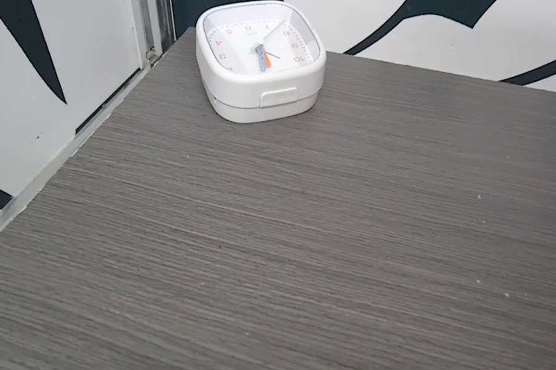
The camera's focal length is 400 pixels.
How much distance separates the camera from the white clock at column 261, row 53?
It's 30.6 cm away.

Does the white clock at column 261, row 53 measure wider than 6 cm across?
yep

